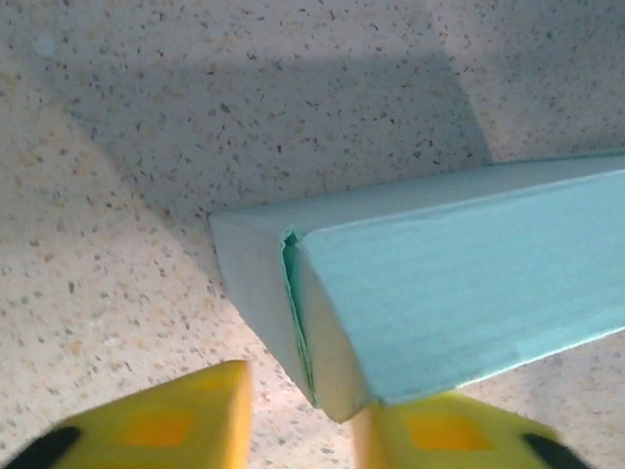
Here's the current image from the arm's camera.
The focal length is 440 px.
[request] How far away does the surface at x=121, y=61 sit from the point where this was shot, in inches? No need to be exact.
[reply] around 7 inches
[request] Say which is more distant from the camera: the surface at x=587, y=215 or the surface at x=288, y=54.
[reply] the surface at x=288, y=54
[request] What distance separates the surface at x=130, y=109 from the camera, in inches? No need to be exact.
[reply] around 7 inches
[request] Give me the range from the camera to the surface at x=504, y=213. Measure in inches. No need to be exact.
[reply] around 4 inches
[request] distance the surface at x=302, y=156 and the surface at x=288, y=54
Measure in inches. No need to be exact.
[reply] around 2 inches
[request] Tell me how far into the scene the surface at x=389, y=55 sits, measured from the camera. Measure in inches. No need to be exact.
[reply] around 8 inches
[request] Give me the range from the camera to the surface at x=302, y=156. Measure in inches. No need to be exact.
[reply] around 8 inches
